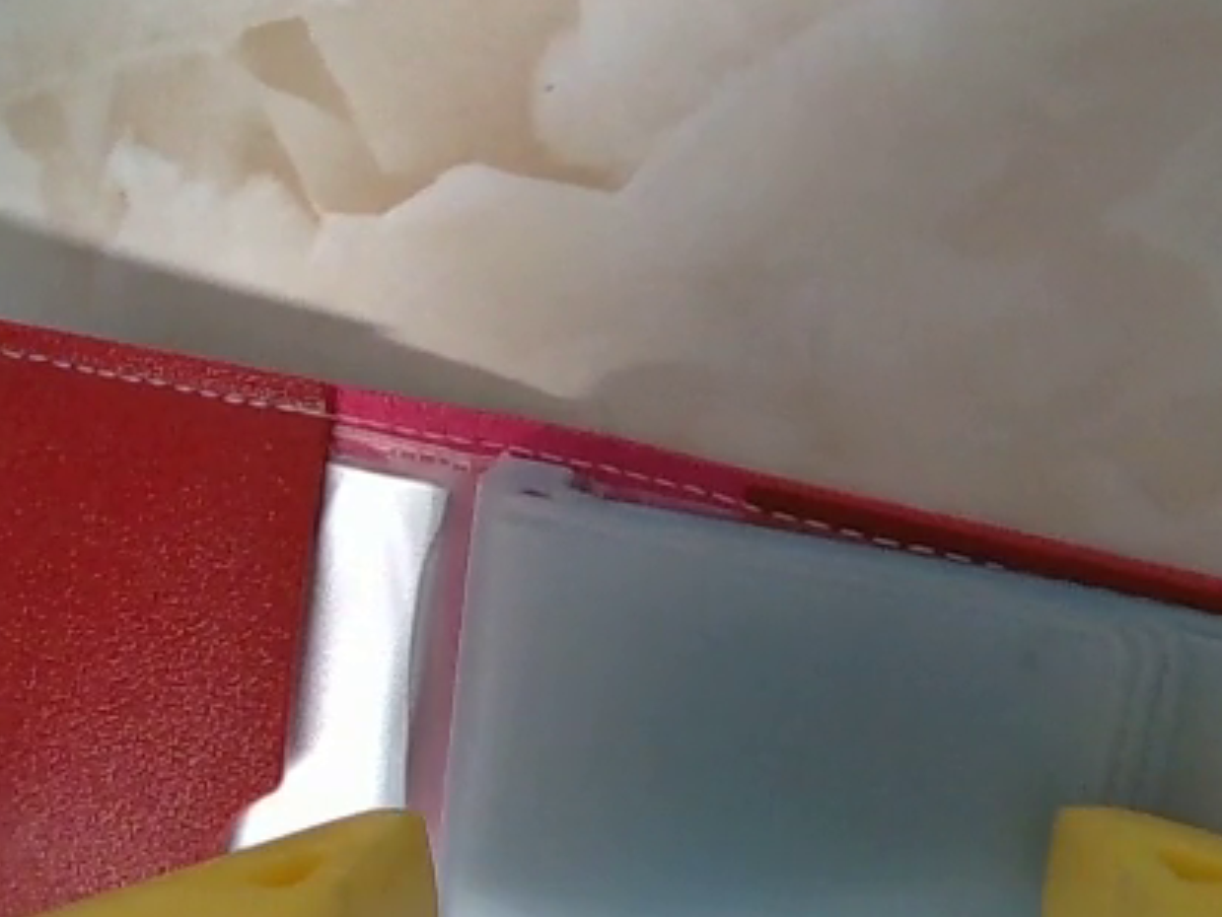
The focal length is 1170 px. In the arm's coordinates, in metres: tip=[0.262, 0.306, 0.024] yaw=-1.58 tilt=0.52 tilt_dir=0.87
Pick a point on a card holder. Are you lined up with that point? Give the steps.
Card holder: pixel (764, 761)
Where the gripper would land: (754, 851)
Gap right in the picture: about 0.001 m
Gap up in the picture: about 0.008 m
Picture right, in the arm's axes = (cos(yaw), sin(yaw)) = (cos(-1.58), sin(-1.58)) = (-0.009, -1.000)
Picture up, in the arm's axes = (-sin(yaw), cos(yaw)) = (1.000, -0.009)
Move = gap right * picture right + gap up * picture up = 0.001 * (-0.009, -1.000) + 0.008 * (1.000, -0.009) = (0.008, -0.001) m
Target = tip + move = (0.262, 0.306) + (0.008, -0.001) = (0.270, 0.305) m
Length of the move = sqrt(0.008^2 + (-0.001)^2) = 0.008 m
Lined up (within 0.02 m)? 0.008 < 0.02, so yes
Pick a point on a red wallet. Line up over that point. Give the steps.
Red wallet: pixel (78, 519)
Where the gripper would land: (754, 851)
Gap right in the picture: about -0.074 m
Gap up in the picture: about 0.022 m
Picture right, in the arm's axes = (cos(yaw), sin(yaw)) = (cos(-1.58), sin(-1.58)) = (-0.009, -1.000)
Picture up, in the arm's axes = (-sin(yaw), cos(yaw)) = (1.000, -0.009)
Move = gap right * picture right + gap up * picture up = -0.074 * (-0.009, -1.000) + 0.022 * (1.000, -0.009) = (0.023, 0.074) m
Target = tip + move = (0.262, 0.306) + (0.023, 0.074) = (0.285, 0.380) m
Length of the move = sqrt(0.023^2 + 0.074^2) = 0.077 m
Lined up already (within 0.02 m)? 0.077 >= 0.02, so no
